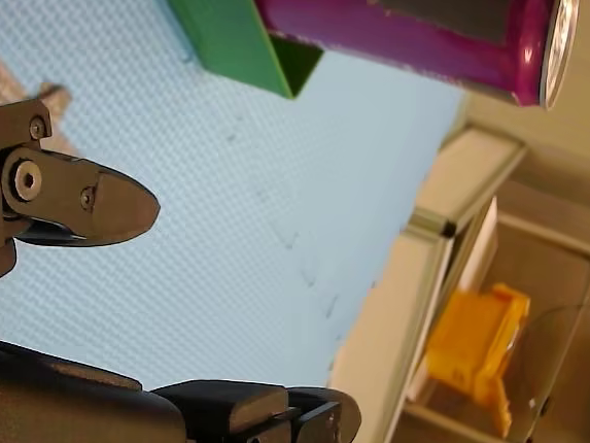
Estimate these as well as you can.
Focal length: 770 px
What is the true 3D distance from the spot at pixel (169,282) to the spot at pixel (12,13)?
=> 17.1 cm
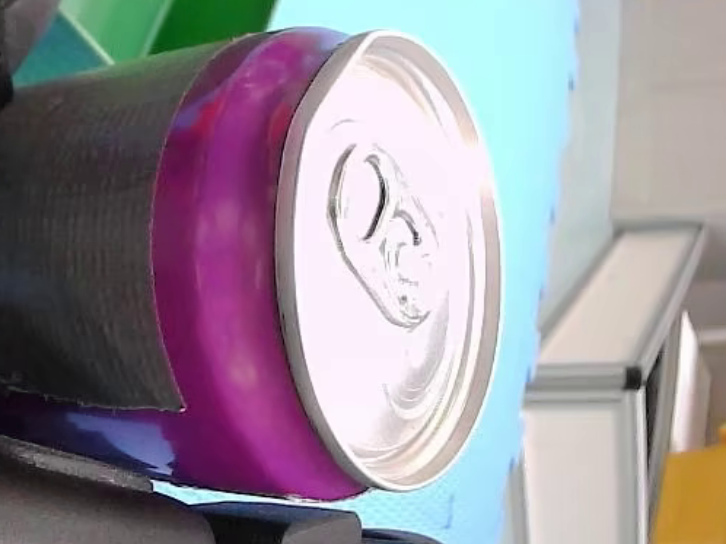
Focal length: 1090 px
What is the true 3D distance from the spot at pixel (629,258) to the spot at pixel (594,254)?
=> 6.4 cm
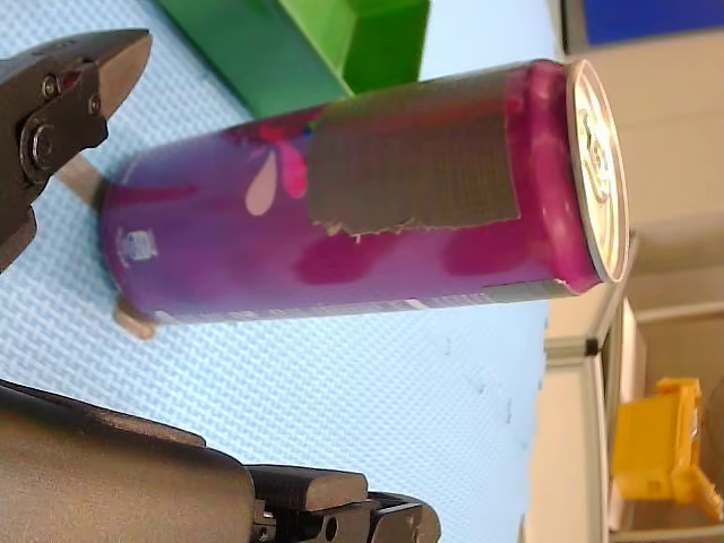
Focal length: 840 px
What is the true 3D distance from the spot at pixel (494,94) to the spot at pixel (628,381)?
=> 149.7 cm
